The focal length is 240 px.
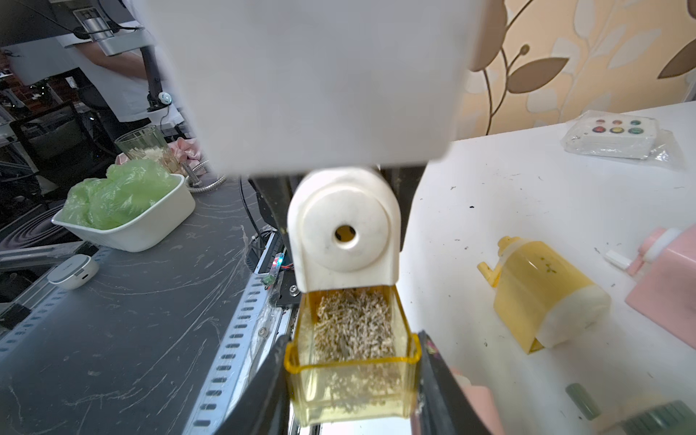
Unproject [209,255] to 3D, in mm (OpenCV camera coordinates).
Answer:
(-249, 67, 419)

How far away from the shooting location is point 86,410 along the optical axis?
0.269m

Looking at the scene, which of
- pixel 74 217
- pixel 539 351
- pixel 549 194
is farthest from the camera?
pixel 74 217

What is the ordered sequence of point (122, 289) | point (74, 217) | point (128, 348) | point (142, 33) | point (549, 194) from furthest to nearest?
point (142, 33)
point (74, 217)
point (122, 289)
point (549, 194)
point (128, 348)

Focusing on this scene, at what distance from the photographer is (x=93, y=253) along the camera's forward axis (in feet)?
1.640

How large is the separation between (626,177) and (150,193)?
0.803 meters

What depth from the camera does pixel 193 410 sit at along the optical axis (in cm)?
24.7

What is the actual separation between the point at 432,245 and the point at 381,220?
0.278 meters

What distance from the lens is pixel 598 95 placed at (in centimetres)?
51.8

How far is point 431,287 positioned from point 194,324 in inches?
12.22

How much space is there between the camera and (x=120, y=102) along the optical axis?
42.84 inches

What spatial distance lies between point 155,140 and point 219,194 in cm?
20.7

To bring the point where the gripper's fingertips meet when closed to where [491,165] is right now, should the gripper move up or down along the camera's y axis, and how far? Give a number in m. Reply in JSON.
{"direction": "up", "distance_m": 0.131}

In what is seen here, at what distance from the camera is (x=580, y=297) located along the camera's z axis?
0.172 meters

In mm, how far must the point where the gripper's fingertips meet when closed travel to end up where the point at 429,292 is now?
218

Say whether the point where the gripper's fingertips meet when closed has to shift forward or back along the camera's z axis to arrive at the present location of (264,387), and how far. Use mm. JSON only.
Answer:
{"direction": "back", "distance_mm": 25}

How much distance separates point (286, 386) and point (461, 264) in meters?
0.279

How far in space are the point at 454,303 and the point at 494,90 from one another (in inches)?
18.31

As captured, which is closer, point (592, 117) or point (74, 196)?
point (592, 117)

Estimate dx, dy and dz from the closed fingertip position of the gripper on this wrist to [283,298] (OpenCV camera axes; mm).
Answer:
(-92, 52, 221)

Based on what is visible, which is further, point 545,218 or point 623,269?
point 545,218

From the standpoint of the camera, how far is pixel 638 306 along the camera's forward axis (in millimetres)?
228

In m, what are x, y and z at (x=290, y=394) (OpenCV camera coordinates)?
(-0.021, 0.056, 0.081)

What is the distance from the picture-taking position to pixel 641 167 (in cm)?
36.5

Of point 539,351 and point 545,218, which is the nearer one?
point 539,351

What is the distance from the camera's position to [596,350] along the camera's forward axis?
0.711ft

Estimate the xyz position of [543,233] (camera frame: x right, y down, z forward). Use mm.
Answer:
(245, 25, 316)
